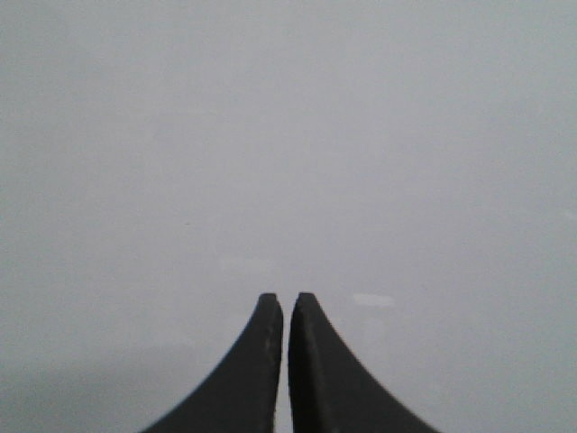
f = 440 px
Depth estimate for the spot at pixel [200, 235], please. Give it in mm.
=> About 262 millimeters from the camera.
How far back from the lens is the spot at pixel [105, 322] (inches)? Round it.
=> The spot at pixel [105, 322] sits about 10 inches away.
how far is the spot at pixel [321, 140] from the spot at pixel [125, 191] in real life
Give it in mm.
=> approx 125 millimeters
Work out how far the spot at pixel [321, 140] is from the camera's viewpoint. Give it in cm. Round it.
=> Estimated at 29 centimeters.
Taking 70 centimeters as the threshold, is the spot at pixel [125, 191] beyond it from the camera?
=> no
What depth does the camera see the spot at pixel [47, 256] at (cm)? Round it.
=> Close to 25 centimeters.
